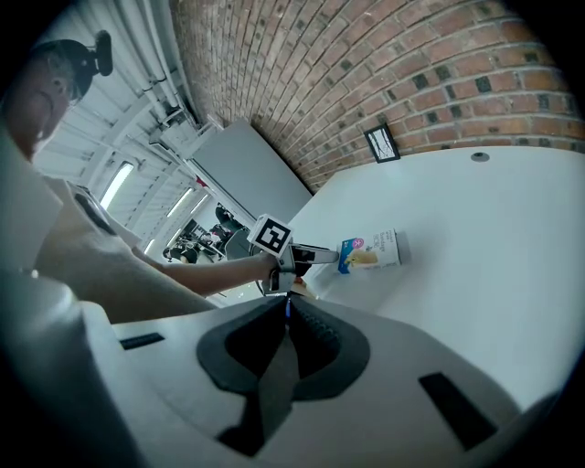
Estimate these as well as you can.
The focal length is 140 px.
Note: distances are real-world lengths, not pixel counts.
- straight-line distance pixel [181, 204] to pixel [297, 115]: 5.04 metres
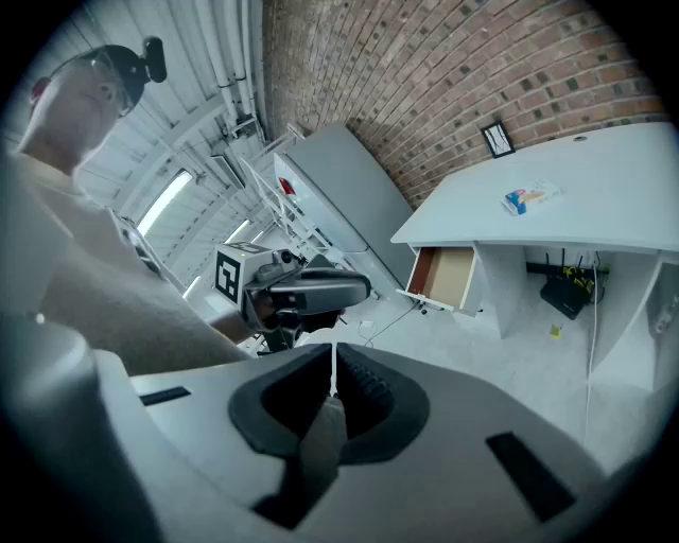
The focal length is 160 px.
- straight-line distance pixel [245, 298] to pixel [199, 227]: 3.95 metres
